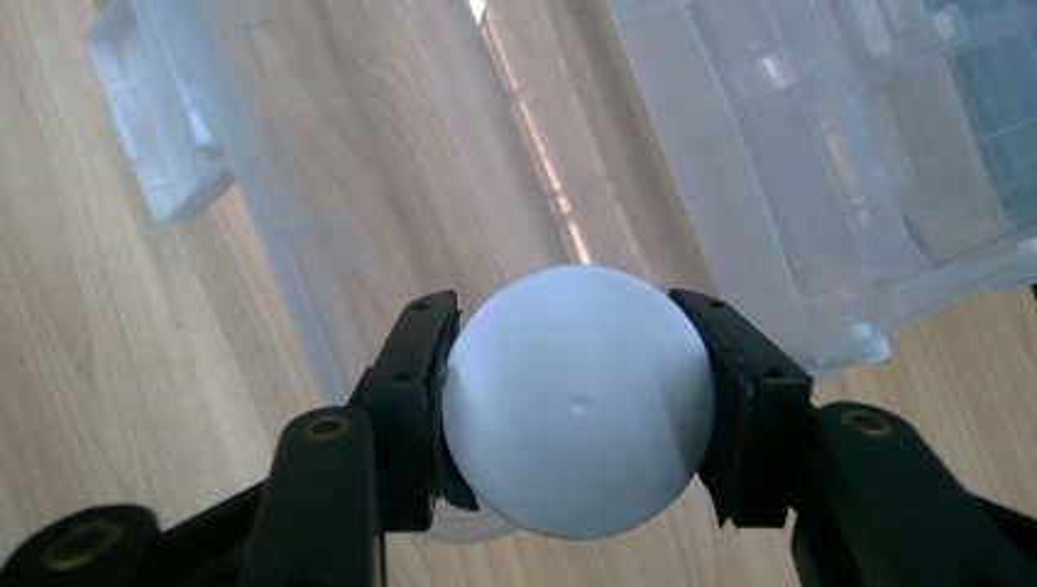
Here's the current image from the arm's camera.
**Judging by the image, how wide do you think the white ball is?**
~41 mm

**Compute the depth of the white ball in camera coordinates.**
~79 mm

